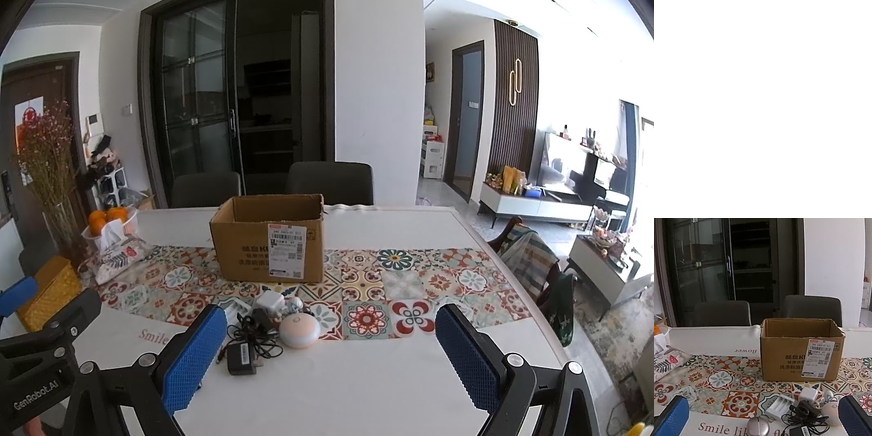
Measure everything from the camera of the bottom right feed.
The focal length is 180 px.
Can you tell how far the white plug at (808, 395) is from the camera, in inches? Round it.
It's about 17 in away.
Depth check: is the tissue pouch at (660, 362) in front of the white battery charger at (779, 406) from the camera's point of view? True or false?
false
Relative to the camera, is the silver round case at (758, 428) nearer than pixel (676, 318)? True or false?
true
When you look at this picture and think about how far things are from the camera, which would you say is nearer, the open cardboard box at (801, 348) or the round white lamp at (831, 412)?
That would be the round white lamp.
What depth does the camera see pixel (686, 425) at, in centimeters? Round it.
Somewhere near 39 cm.
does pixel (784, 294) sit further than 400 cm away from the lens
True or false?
false
